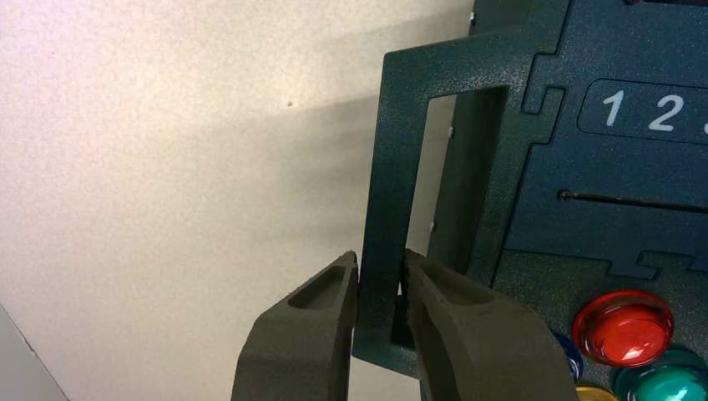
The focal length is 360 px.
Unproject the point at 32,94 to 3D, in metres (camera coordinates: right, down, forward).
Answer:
(-0.180, -0.061, 0.201)

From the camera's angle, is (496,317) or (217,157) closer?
(496,317)

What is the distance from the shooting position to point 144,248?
23.8 centimetres

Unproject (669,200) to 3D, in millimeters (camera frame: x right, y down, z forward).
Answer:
(99, -1, 112)

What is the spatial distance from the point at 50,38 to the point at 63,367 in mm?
261

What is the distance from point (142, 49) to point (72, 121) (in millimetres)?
64

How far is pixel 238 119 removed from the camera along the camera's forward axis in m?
0.197

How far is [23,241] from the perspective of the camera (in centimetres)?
24.5

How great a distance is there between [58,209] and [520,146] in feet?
0.890

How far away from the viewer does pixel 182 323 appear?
0.263 m

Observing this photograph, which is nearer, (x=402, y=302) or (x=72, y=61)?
(x=402, y=302)

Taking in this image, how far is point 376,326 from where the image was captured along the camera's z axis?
0.140 m

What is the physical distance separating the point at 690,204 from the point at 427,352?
95mm

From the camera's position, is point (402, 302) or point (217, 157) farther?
point (217, 157)

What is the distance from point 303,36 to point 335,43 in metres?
0.016

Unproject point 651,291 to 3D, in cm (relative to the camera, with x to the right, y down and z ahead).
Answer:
(10.5, 3.1, 12.6)

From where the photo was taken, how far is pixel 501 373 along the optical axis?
0.226 ft

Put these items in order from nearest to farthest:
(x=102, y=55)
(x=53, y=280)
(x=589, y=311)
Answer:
(x=589, y=311), (x=102, y=55), (x=53, y=280)

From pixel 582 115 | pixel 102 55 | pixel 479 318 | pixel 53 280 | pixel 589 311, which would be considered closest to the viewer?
pixel 479 318

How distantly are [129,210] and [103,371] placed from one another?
16.3 centimetres

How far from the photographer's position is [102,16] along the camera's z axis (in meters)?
0.181

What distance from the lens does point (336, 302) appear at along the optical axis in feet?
0.302

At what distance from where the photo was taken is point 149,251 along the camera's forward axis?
0.238 meters
